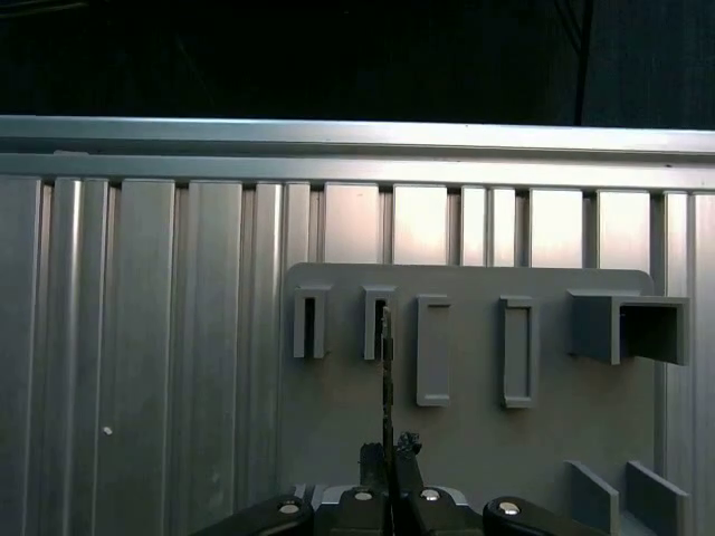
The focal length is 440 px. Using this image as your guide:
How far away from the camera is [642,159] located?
260 mm

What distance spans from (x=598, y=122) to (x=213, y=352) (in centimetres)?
111.2

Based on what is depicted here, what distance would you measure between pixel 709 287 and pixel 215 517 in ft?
1.036

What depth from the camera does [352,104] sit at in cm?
104.7

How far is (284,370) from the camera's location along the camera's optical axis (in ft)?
0.816

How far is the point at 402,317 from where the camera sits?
0.246 metres

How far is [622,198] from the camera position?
0.842 feet

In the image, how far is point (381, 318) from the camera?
0.236 m

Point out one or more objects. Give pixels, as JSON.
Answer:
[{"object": "ram", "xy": [388, 381]}]

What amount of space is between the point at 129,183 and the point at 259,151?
0.255 feet

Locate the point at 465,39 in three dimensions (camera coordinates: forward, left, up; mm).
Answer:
(1056, -263, 564)

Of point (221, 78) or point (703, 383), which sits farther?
point (221, 78)

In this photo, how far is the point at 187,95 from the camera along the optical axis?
41.54 inches

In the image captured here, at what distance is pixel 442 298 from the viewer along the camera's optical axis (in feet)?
0.777

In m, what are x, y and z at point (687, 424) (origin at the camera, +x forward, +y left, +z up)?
(0.254, -0.192, -0.088)

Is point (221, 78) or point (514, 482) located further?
point (221, 78)

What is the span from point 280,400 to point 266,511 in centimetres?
14.8
